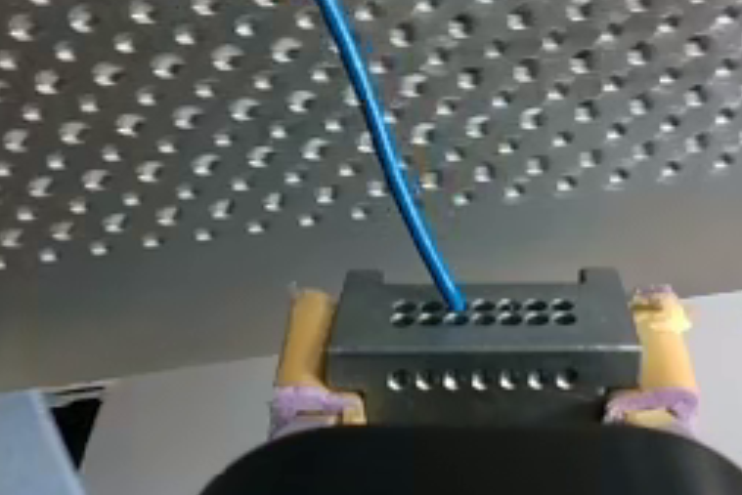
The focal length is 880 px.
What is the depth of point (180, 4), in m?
0.281
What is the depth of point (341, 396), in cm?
11.3
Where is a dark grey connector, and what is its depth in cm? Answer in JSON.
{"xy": [482, 364], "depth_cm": 11.2}
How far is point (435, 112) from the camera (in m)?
0.309
